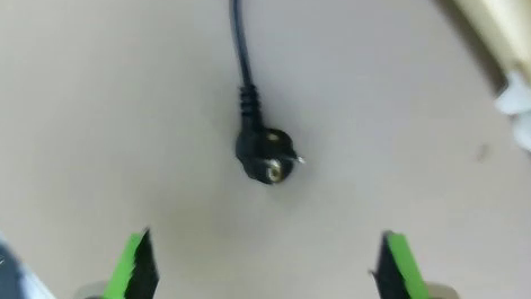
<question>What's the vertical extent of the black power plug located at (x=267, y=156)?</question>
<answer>3.9 centimetres</answer>
